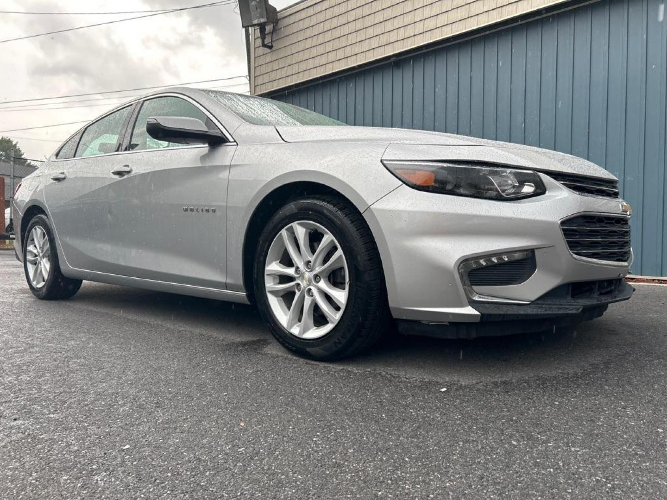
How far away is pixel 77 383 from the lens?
7.64ft

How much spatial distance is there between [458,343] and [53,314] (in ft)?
9.30

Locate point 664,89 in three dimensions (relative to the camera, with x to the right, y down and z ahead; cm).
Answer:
(335, -162, 555)

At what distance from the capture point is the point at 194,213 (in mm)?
3102

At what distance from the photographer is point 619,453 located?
161 cm

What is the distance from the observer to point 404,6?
7777 millimetres

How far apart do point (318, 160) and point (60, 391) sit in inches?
58.0

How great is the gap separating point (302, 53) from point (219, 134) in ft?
23.2

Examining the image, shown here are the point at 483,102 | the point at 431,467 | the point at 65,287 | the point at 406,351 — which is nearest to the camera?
the point at 431,467

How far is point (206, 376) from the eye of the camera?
2.41 metres

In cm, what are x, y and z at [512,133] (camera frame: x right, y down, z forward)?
(217, -141, 663)

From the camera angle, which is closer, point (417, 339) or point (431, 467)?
point (431, 467)

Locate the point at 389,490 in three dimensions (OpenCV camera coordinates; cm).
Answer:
(14, 62, 142)

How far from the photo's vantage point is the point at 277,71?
33.2 feet

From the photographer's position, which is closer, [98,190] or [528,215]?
[528,215]

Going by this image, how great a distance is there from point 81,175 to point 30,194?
94 centimetres

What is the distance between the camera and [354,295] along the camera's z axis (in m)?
2.40

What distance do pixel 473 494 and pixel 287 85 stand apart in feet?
30.4

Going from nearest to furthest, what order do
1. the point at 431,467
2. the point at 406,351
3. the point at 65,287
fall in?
the point at 431,467
the point at 406,351
the point at 65,287

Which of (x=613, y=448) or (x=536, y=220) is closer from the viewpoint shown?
(x=613, y=448)

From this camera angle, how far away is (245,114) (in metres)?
3.18

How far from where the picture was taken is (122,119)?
398cm

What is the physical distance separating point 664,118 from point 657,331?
3.38 meters
